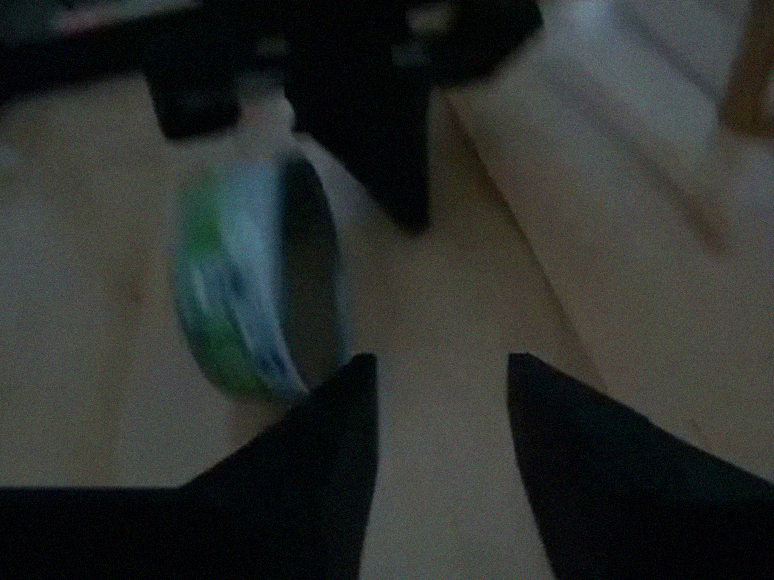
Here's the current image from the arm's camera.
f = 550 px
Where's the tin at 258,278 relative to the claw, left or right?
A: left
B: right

A: left

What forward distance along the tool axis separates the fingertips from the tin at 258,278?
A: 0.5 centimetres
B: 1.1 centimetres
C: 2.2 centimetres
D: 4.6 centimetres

D: 4.6 centimetres

